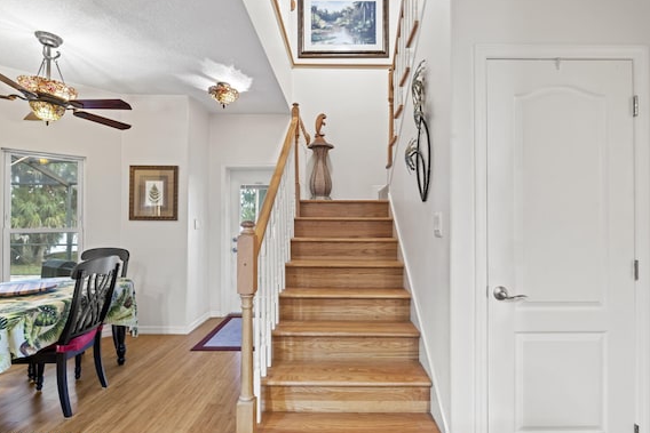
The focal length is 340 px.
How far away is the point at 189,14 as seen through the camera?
2341mm

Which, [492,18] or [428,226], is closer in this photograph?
[492,18]

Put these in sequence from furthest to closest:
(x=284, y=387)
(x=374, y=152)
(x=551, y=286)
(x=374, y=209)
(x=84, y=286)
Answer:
(x=374, y=152), (x=374, y=209), (x=84, y=286), (x=284, y=387), (x=551, y=286)

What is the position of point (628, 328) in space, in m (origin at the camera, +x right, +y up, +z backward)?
(1.43, -0.53, -1.52)

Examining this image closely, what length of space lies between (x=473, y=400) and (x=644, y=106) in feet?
5.23

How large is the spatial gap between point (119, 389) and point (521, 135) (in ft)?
10.2

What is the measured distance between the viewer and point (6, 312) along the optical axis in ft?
6.40

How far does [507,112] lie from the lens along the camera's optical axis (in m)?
1.54

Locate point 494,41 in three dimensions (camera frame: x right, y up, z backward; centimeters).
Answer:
(80, 82, -154)

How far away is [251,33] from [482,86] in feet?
6.01

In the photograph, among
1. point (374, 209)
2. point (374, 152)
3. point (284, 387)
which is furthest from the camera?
point (374, 152)

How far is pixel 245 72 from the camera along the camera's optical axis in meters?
3.21

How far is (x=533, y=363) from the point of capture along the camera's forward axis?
5.01 ft

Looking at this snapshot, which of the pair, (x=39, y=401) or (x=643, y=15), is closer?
(x=643, y=15)

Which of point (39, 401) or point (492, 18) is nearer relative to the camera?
point (492, 18)

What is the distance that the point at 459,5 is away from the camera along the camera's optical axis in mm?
1549

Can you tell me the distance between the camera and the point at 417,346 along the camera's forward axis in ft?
6.68

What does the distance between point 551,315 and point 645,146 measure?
915 millimetres

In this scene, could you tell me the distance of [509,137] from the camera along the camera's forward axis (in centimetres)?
154

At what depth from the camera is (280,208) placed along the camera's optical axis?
2423 millimetres

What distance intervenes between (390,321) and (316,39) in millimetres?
3823

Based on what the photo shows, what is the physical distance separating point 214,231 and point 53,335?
7.73 feet

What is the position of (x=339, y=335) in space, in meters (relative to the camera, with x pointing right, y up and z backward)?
(0.09, -0.72, -2.04)
